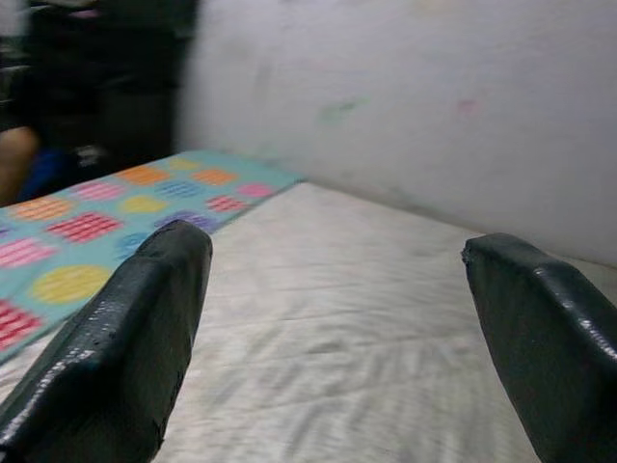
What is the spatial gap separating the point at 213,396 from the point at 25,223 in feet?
2.328

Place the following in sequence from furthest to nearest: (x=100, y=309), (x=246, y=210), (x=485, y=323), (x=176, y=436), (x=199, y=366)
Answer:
(x=246, y=210) > (x=199, y=366) > (x=176, y=436) > (x=485, y=323) > (x=100, y=309)

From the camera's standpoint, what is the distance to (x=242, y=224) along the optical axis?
3.706 ft

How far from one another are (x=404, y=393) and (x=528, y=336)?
646 millimetres

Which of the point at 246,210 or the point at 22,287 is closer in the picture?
the point at 22,287

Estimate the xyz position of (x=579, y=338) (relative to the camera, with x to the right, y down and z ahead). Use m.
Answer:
(0.043, 0.017, 0.062)

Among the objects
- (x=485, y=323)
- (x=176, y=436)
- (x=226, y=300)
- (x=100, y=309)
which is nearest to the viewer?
(x=100, y=309)

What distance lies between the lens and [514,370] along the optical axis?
8.2 centimetres

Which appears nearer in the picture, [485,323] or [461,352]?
[485,323]

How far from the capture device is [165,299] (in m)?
0.069

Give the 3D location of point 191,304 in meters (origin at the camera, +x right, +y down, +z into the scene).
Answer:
(-0.025, 0.016, 0.085)

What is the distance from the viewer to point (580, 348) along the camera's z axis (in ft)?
0.202

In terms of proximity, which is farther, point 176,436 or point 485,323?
point 176,436

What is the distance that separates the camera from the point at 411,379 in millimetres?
688

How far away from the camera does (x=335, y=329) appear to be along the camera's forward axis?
77.9 cm

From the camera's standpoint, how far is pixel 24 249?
870 millimetres

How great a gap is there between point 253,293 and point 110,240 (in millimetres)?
387

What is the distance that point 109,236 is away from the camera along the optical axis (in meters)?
0.962

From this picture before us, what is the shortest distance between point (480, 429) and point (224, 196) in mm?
951

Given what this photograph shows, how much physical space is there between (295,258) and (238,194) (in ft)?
1.368

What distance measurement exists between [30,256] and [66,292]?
17.1 centimetres

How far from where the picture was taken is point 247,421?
1.859 feet

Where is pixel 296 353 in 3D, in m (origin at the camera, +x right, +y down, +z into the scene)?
(-0.020, 0.223, 0.703)
